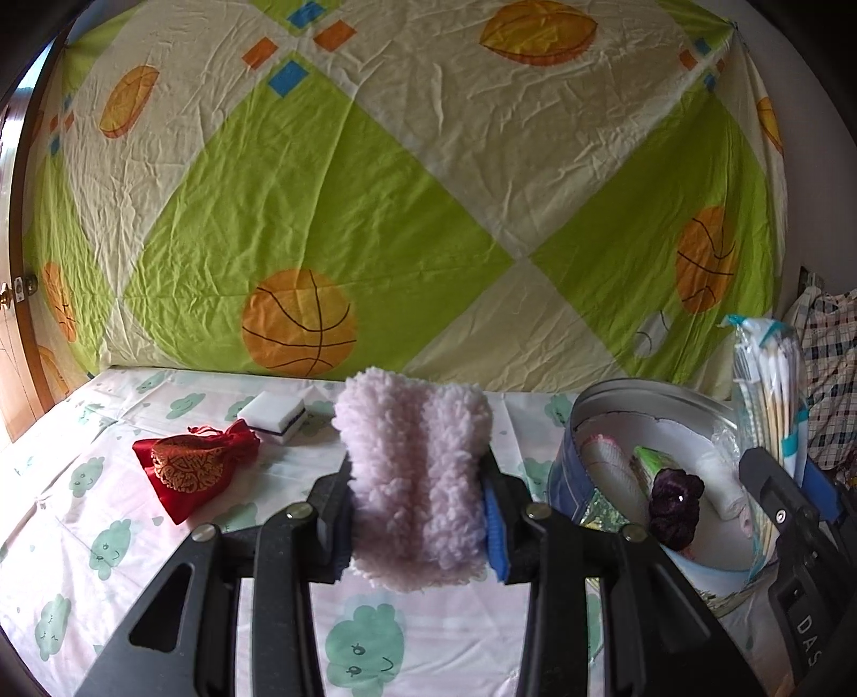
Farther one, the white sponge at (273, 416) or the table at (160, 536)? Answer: That would be the white sponge.
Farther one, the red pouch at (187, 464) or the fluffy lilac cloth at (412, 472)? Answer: That would be the red pouch.
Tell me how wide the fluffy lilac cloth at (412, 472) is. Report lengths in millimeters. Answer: About 38 mm.
